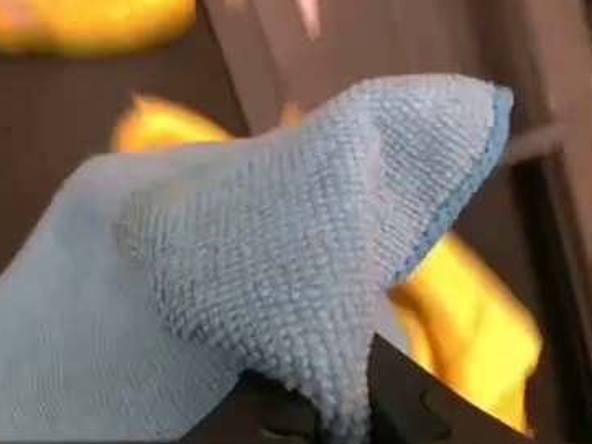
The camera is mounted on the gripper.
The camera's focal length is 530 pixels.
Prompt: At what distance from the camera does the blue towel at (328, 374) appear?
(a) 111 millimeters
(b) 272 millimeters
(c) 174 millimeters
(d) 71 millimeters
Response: d

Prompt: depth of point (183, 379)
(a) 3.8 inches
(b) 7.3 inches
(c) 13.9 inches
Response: a

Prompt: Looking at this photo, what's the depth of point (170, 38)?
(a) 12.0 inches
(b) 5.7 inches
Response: a

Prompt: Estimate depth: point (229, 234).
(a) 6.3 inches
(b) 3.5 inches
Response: b

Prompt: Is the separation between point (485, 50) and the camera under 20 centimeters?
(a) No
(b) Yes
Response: a

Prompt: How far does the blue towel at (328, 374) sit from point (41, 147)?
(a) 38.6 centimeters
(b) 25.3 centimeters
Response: b

